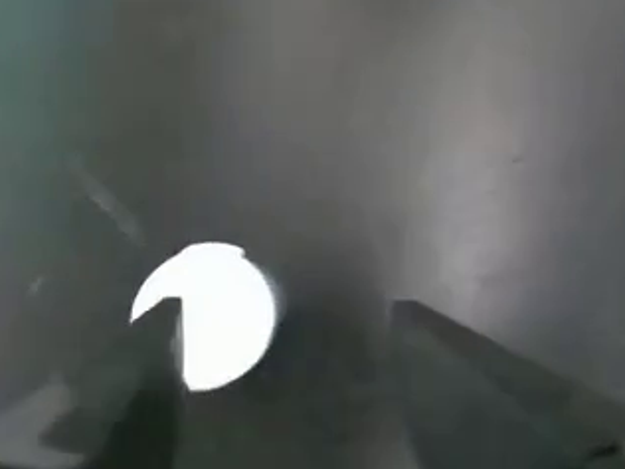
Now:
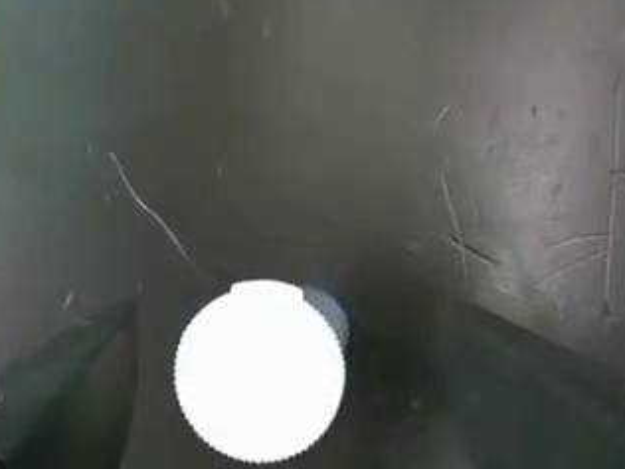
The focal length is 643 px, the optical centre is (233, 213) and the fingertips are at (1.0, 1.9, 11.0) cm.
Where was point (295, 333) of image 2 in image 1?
[235, 290]
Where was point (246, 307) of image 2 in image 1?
[197, 265]
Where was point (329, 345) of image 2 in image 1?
[263, 302]
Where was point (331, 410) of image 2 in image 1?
[256, 357]
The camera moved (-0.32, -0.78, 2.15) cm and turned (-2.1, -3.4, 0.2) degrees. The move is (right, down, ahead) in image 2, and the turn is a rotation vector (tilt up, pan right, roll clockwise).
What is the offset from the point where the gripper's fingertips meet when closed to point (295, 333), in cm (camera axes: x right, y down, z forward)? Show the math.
Same point in image 1: (235, 290)
Lens distortion: small
Without the rotation = (235, 290) rotated by (2.1, 3.4, -0.2) degrees = (273, 266)
Parallax in y = 266 - 333 = -67 px
Pixels from centre = 266 - 213 = 53 px
Depth = (focal length × move down - pixels from centre × move ahead) / parallax = (643 × (-0.78) - 53 × 2.15) / (-67) = (-501.54 - 113.95) / (-67) = -615.49 / (-67) = 9.2 cm
Right of the camera = (x - centre x) × depth / focal length = (295 - 233) × 9.2 / 643 = 0.9 cm
Down from the camera = (y - centre y) × depth / focal length = (333 - 213) × 9.2 / 643 = 1.7 cm
From the fingertips = (right, down, depth) - fingertips = (0.9, 1.7, 9.2) - (1.0, 1.9, 11.0) = (-0.1, -0.2, -1.8) cm
Between the fingers? yes
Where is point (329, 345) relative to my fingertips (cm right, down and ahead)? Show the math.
Same point in image 1: (263, 302)
Lens distortion: small
Without the rotation = (263, 302) rotated by (2.1, 3.4, -0.2) degrees = (301, 278)
Parallax in y = 278 - 345 = -67 px
Pixels from centre = 278 - 213 = 65 px
Depth = (focal length × move down - pixels from centre × move ahead) / parallax = (643 × (-0.78) - 65 × 2.15) / (-67) = (-501.54 - 139.75) / (-67) = -641.29 / (-67) = 9.6 cm
Right of the camera = (x - centre x) × depth / focal length = (329 - 233) × 9.6 / 643 = 1.4 cm
Down from the camera = (y - centre y) × depth / focal length = (345 - 213) × 9.6 / 643 = 2.0 cm
From the fingertips = (right, down, depth) - fingertips = (1.4, 2.0, 9.6) - (1.0, 1.9, 11.0) = (0.4, 0.1, -1.4) cm
Between the fingers? yes
